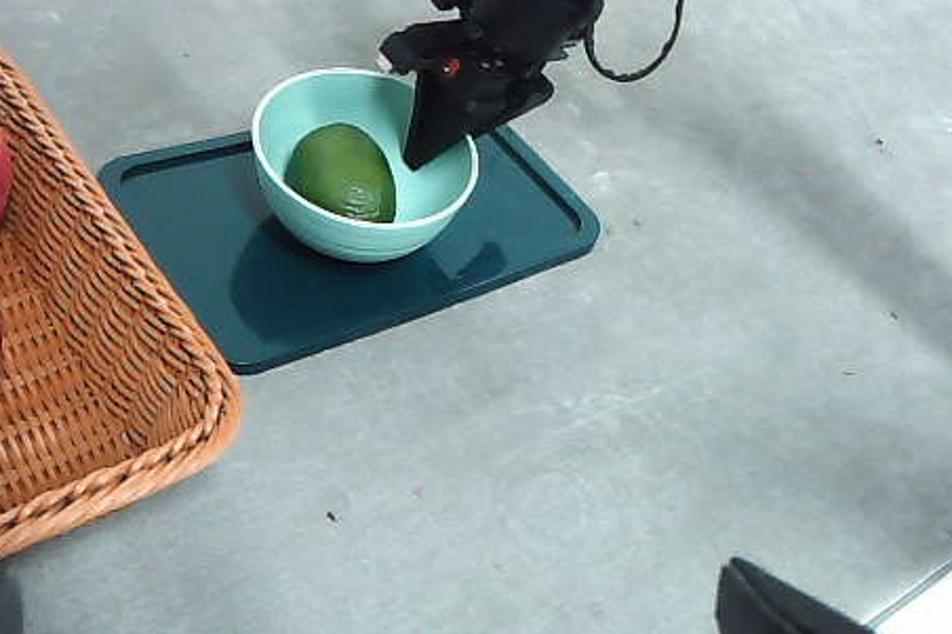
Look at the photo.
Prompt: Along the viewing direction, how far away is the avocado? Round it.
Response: 20 inches

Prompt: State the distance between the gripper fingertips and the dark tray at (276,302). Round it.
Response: 15 inches

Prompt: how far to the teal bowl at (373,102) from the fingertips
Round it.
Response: 18 inches

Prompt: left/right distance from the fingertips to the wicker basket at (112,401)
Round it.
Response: left: 5 inches

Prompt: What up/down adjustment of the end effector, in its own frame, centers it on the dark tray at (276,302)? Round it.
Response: down: 3 inches

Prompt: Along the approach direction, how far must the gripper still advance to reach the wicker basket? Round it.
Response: 11 inches

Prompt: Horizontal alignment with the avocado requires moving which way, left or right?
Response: left

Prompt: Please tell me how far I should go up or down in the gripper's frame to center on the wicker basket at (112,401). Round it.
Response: down: 4 inches

